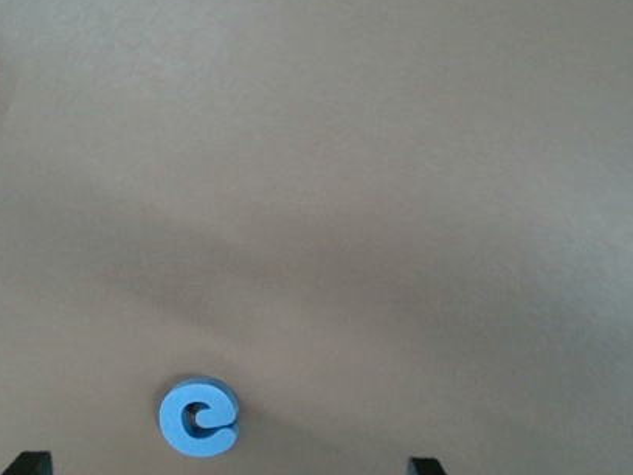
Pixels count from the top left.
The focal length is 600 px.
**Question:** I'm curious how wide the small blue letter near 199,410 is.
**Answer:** The small blue letter near 199,410 measures 3.1 cm across.

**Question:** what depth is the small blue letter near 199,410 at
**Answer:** The small blue letter near 199,410 sits 24.4 cm from the camera.

